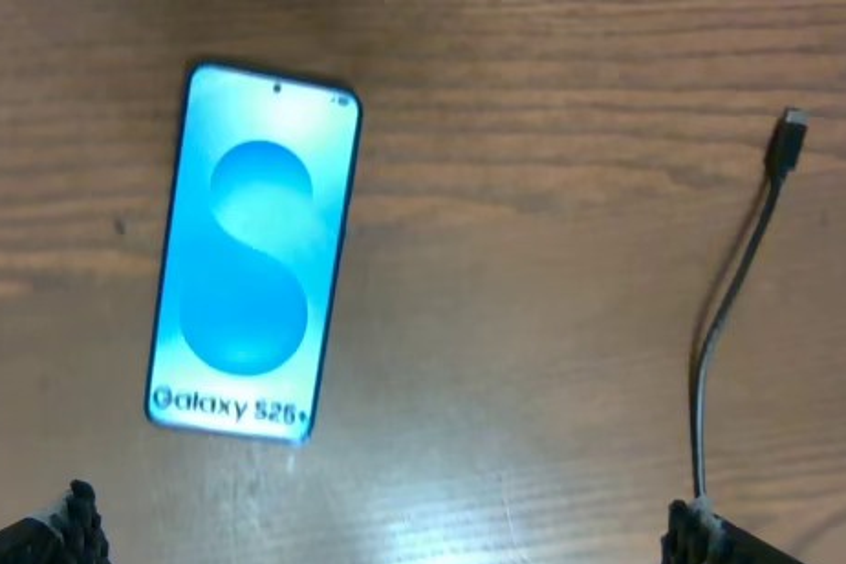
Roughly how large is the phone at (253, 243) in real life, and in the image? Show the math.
Physical span ≈ 15.4 cm
Edge pixels: (226, 430), (278, 75)
Apparent span = sqrt((278 - 226)^2 + (430 - 75)^2) = 359 px
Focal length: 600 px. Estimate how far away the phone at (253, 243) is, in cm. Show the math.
Distance from the camera = focal length * physical span / apparent span = 600 * 15.4 / 359 = 25.7 cm
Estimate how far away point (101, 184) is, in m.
0.253
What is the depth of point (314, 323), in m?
0.263
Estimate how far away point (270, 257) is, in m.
0.257
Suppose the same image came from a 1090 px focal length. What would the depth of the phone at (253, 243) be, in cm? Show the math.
Distance from the camera = focal length * physical span / apparent span = 1090 * 15.4 / 359 = 46.8 cm
